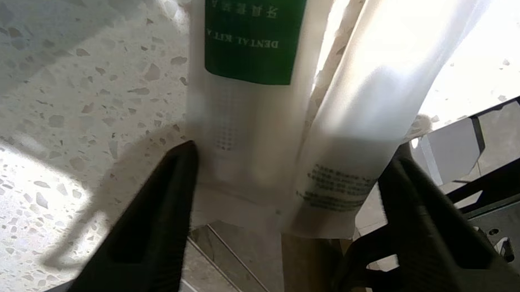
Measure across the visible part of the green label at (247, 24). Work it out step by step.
Actual size: about 2.6 cm
Edges: (205, 24), (300, 26)
Size in the image = sqrt((300 - 205)^2 + (26 - 24)^2) = 95 px
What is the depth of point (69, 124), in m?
0.131
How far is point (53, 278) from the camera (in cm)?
17.8
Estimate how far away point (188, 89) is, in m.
0.118
